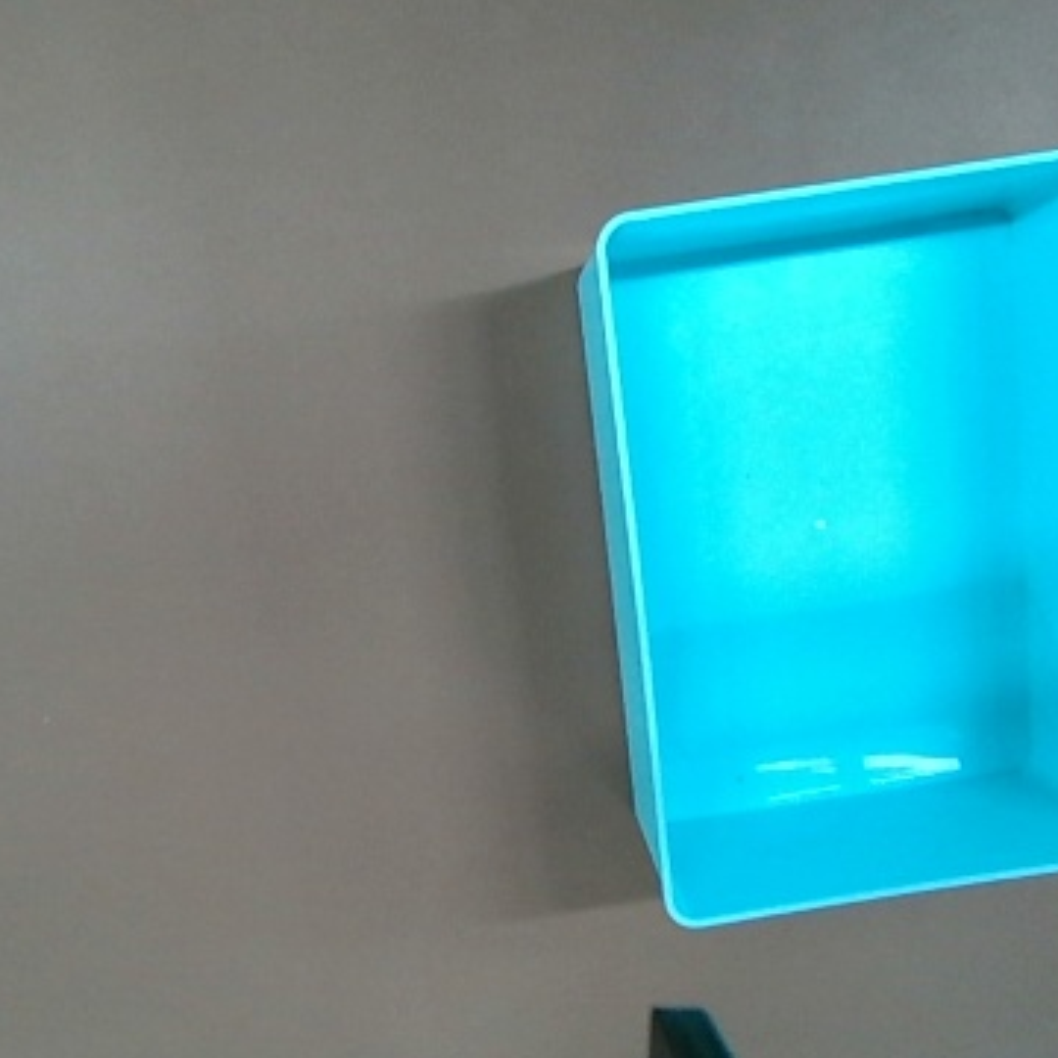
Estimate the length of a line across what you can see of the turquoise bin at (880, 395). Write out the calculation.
Real size ≈ 32.4 cm
Edge pixels: (868, 181), (944, 885)
Size in the image = √((944 − 868)² + (885 − 181)²) = 708 px
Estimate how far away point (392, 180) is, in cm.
55.9
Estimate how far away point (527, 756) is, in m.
0.616
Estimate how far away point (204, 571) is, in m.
0.592
